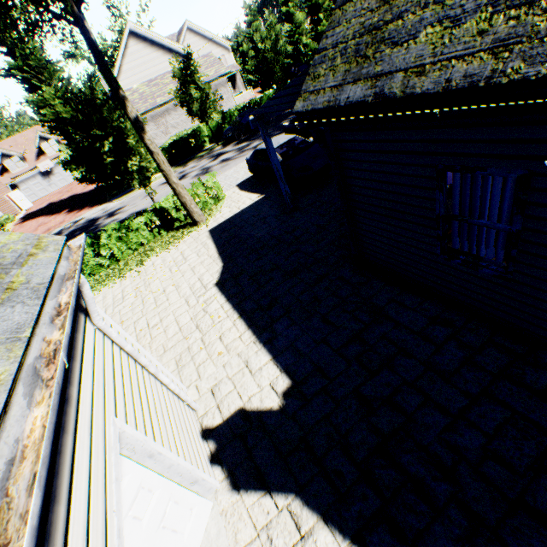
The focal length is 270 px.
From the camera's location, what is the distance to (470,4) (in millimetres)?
2764

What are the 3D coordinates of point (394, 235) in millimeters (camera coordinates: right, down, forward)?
(2235, -703, 5055)

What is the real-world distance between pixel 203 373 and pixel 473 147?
18.9 feet

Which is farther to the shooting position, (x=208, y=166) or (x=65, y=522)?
(x=208, y=166)

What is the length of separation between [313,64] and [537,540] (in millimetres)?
6883

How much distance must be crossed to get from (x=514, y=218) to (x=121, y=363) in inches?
206

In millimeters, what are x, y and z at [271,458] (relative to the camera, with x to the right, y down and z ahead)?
(-32, 2735, 4043)

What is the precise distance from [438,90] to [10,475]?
174 inches

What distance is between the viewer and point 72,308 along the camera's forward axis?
245 centimetres

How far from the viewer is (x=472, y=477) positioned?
3133mm

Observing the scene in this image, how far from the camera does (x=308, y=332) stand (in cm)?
555

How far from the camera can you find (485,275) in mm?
3963

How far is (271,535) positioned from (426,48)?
6.03 meters

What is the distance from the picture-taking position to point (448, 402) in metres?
3.76

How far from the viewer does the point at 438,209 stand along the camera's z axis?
395cm

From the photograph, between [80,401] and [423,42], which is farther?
[423,42]

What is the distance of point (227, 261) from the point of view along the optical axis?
8.89 meters

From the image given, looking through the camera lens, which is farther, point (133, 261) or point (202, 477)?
point (133, 261)

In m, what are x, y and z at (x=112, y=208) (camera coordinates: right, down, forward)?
(-13.05, -5.23, 22.16)

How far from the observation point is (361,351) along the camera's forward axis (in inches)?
189

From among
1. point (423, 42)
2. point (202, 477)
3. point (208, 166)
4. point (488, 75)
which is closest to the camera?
point (488, 75)

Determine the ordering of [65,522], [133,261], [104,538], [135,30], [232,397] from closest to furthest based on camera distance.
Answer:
[65,522], [104,538], [232,397], [133,261], [135,30]

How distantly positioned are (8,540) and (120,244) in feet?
41.3
